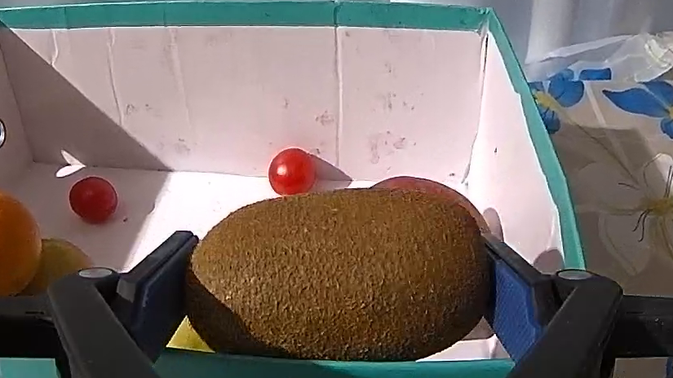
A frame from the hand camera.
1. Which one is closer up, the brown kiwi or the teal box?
brown kiwi
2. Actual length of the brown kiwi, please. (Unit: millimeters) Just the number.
61
